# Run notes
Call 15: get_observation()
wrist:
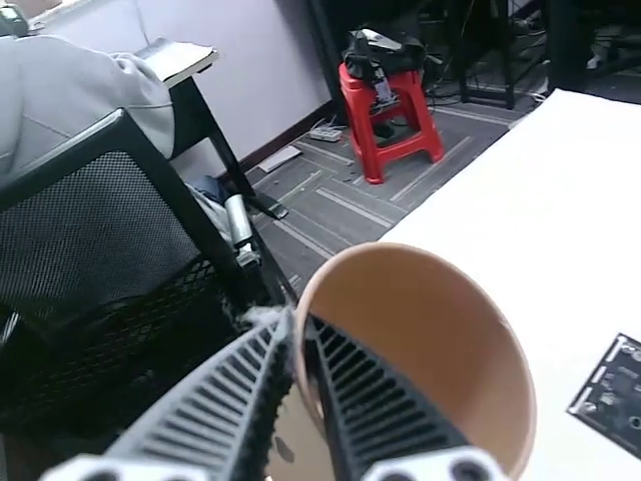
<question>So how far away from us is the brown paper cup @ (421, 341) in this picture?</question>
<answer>It's roughly 18.6 centimetres from the lens.</answer>
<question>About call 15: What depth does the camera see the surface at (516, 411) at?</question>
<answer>About 15.7 centimetres from the camera.</answer>
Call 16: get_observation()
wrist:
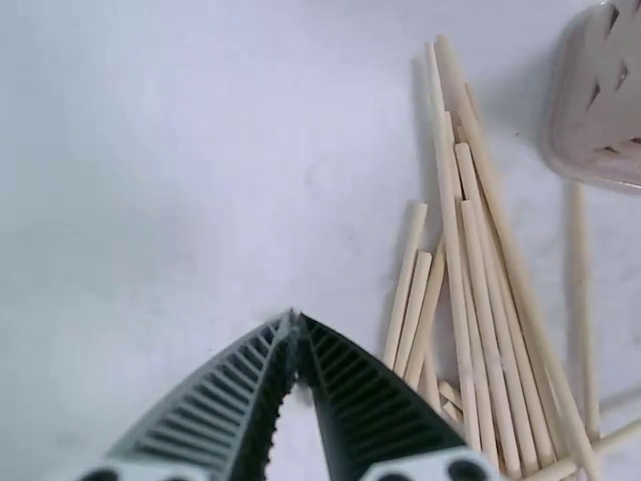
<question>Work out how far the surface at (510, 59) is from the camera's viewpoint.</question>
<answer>That's 18.7 centimetres.</answer>
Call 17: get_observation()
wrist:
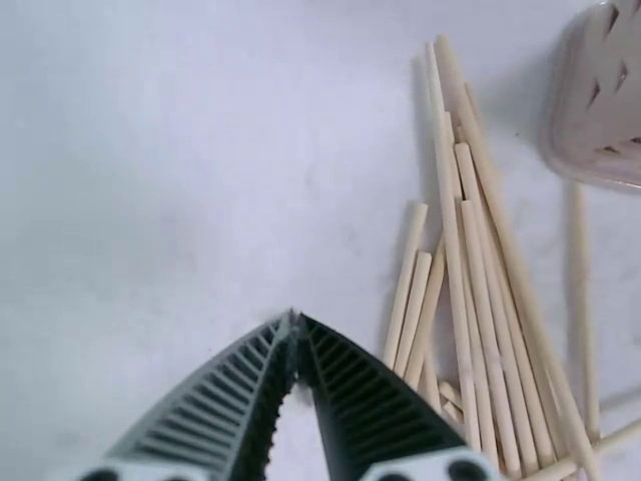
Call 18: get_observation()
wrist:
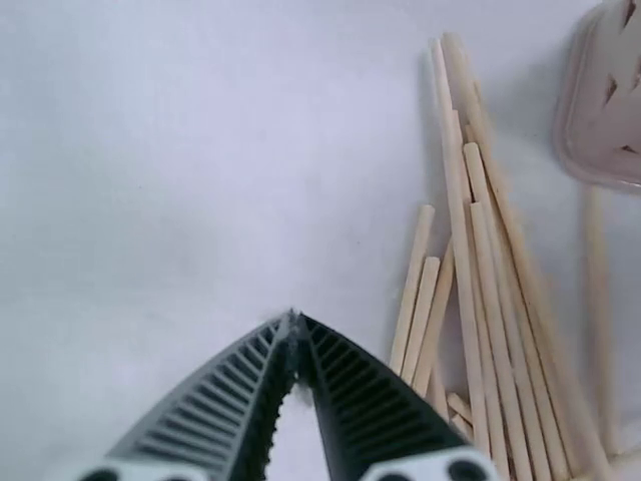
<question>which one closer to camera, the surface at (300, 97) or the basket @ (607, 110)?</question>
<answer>Closer: the basket @ (607, 110)</answer>
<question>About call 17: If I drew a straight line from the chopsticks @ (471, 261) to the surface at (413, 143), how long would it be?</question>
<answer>That's roughly 5.4 centimetres.</answer>
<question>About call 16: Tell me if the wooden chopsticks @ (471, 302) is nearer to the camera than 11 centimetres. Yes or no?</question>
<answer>no</answer>
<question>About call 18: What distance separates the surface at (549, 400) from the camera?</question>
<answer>Its depth is about 17.4 centimetres.</answer>
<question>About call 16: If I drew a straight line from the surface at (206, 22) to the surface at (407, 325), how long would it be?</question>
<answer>It's about 15.3 centimetres.</answer>
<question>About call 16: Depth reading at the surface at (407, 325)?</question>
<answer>Depth: 18.6 centimetres.</answer>
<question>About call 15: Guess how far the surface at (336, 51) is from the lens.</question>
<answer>That's 173.3 centimetres.</answer>
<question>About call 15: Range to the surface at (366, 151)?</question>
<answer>158.8 centimetres.</answer>
